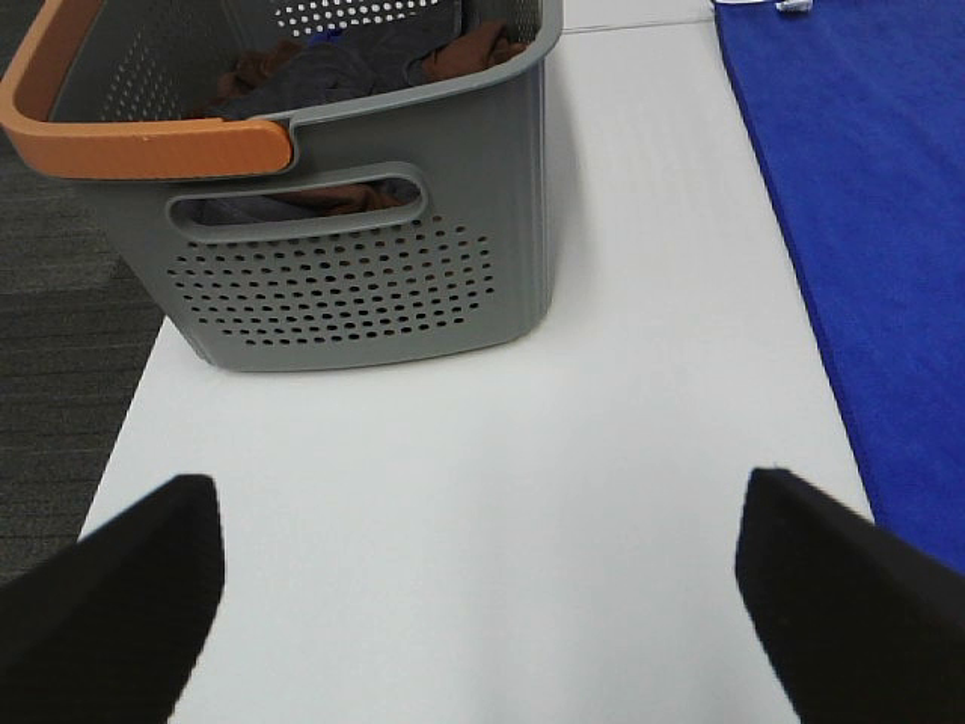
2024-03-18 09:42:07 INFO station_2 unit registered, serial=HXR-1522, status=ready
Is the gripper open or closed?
Open
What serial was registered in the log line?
HXR-1522
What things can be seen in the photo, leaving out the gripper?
A grey basket with an orange handle, dark and brown cloths, a white table, a blue cloth, dark flooring
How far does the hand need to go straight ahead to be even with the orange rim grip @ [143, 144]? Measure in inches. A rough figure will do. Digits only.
9
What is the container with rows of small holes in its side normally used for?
Holding laundry
